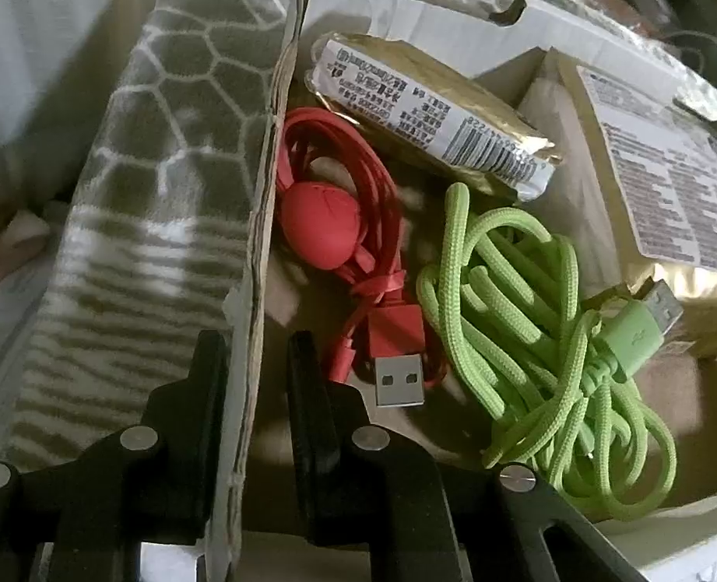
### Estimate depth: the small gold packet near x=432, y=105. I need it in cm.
11.8 centimetres

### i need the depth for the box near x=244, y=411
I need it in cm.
8.2 centimetres

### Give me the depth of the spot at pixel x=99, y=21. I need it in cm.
29.1 centimetres

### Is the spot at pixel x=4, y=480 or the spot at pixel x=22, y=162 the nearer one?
The spot at pixel x=4, y=480

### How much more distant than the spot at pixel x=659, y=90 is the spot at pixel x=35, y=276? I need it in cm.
21.4 centimetres

